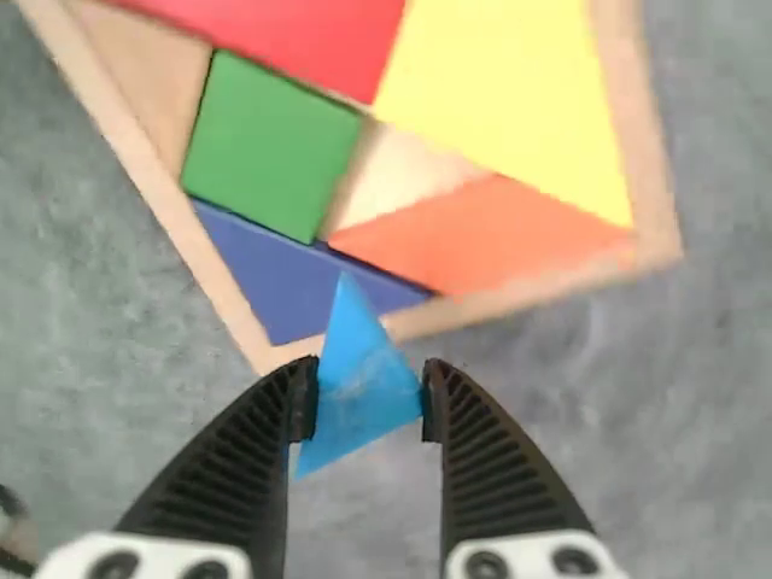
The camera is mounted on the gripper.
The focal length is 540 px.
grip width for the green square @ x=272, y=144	1.4 in
